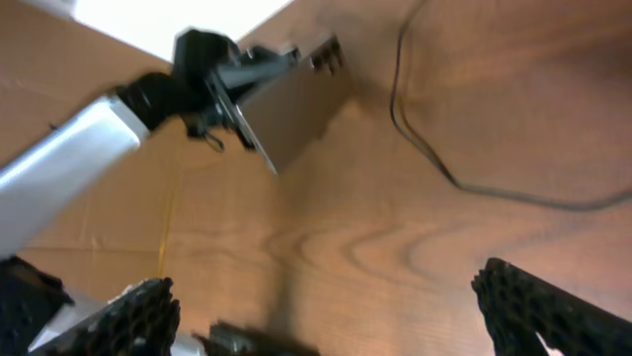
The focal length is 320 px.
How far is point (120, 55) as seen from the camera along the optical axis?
99.0 cm

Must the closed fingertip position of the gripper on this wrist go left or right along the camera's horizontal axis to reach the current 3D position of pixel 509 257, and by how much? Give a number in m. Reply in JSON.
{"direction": "right", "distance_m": 0.209}

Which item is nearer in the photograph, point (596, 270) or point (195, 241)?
point (596, 270)

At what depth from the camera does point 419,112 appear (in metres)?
0.449

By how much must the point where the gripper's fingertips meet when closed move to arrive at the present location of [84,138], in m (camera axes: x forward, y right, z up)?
(0.223, -0.228, 0.073)

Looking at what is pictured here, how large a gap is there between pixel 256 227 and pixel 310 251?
166mm

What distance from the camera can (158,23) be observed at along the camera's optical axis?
91.1cm

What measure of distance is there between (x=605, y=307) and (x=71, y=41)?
4.078 feet

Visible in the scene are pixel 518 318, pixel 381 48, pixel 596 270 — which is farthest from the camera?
pixel 381 48

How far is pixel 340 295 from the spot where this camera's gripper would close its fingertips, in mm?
418

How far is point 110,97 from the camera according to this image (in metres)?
0.330

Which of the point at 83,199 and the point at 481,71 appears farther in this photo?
the point at 83,199

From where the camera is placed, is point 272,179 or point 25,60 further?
point 25,60

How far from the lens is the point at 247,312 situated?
2.073ft

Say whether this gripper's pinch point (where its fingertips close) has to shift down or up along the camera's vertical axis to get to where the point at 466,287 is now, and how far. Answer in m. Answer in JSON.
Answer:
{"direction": "down", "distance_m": 0.091}

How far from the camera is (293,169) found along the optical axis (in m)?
0.614

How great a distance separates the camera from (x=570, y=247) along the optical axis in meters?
0.305

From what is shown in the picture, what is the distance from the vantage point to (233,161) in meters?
0.779

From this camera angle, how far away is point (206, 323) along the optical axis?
0.725 metres

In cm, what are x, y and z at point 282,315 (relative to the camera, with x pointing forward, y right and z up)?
(56.1, -5.3, -24.4)

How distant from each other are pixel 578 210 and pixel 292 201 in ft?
1.363

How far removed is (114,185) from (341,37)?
76.6cm

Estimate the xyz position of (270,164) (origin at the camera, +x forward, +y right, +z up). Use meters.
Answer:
(0.304, -0.041, 0.011)

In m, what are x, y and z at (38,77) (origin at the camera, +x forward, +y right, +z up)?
(0.854, -0.740, 0.266)

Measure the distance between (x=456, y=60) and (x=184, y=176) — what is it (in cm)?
80.7

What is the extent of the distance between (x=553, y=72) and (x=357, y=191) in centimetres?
28.0

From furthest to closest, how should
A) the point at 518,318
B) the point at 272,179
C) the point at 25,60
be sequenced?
the point at 25,60 > the point at 272,179 > the point at 518,318
